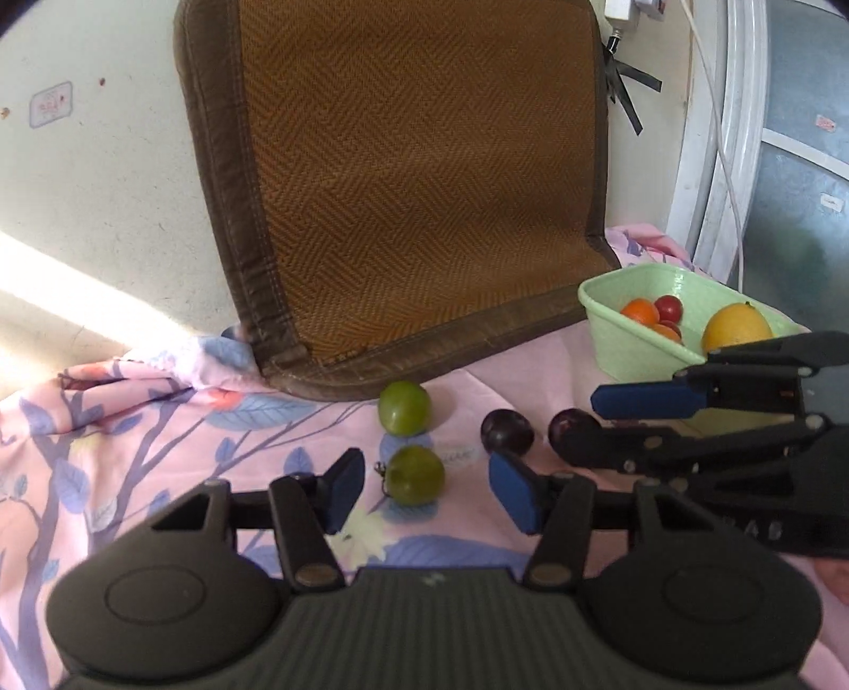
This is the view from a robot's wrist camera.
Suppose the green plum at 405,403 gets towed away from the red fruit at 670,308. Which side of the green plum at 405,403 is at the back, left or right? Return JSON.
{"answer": "right"}
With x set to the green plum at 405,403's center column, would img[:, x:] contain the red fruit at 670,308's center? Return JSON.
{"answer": "yes"}
